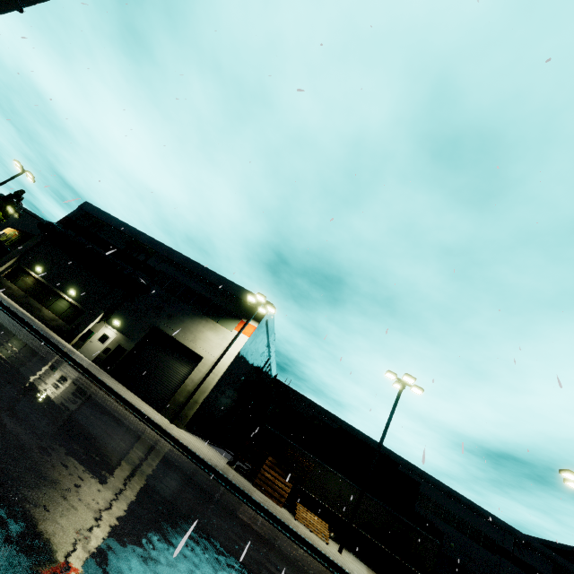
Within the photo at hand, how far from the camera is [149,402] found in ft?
65.1

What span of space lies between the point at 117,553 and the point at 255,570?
3.63 meters

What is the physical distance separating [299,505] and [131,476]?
1396 centimetres

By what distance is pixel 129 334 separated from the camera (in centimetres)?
2216

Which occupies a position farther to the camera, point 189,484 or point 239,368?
point 239,368

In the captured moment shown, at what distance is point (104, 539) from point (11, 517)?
1.09 m

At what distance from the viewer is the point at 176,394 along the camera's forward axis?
65.2 ft

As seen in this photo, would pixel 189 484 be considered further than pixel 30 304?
No

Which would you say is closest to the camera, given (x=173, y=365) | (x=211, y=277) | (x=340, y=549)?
(x=340, y=549)

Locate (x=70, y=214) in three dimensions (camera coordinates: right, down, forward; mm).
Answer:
(-21627, -7209, 28656)

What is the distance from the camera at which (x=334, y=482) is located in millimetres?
22844

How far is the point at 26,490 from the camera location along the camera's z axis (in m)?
3.19

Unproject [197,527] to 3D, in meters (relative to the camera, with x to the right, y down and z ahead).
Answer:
(-1.74, 4.69, 5.59)

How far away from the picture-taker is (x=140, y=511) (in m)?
4.57

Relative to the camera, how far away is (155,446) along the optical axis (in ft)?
32.8

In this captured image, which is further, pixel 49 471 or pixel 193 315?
pixel 193 315

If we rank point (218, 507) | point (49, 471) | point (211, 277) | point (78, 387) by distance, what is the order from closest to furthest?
point (49, 471), point (218, 507), point (78, 387), point (211, 277)

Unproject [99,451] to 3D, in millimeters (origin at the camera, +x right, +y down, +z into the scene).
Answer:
(-3803, 3331, 5809)

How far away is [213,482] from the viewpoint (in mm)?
10969

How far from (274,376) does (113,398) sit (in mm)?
28608

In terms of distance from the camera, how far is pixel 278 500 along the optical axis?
53.8ft

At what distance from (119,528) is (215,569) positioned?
72.0 inches

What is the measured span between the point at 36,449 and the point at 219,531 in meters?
4.22
